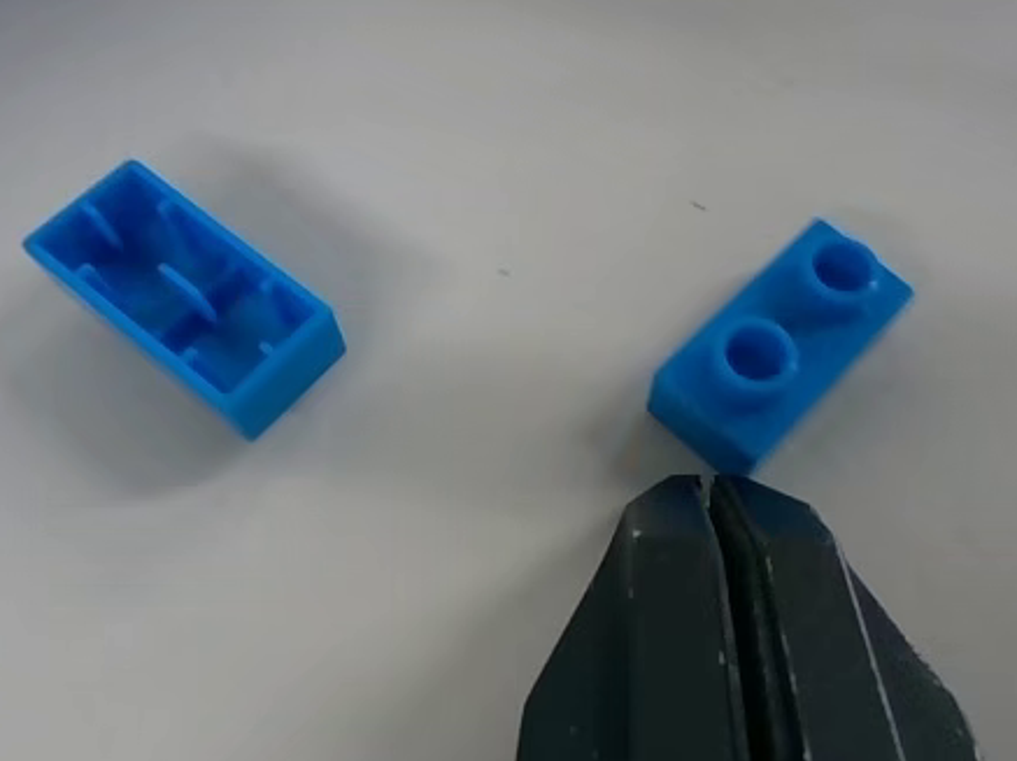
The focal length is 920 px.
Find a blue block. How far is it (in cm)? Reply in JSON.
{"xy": [136, 250], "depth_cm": 11.0}
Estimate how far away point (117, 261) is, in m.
0.11
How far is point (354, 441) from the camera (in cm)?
10.9
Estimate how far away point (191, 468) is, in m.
0.11
